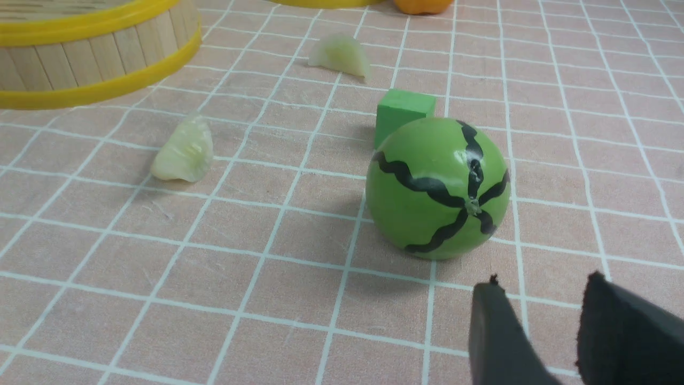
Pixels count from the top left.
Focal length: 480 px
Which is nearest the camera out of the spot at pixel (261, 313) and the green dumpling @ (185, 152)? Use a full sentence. Measured from the camera, the closer of the spot at pixel (261, 313) and the green dumpling @ (185, 152) is the spot at pixel (261, 313).
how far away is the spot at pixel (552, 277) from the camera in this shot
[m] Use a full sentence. The camera sees the spot at pixel (552, 277) at a depth of 0.272 m.
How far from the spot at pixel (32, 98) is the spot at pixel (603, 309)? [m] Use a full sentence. From the spot at pixel (603, 309) to the spot at pixel (32, 98) it is 0.415 m.
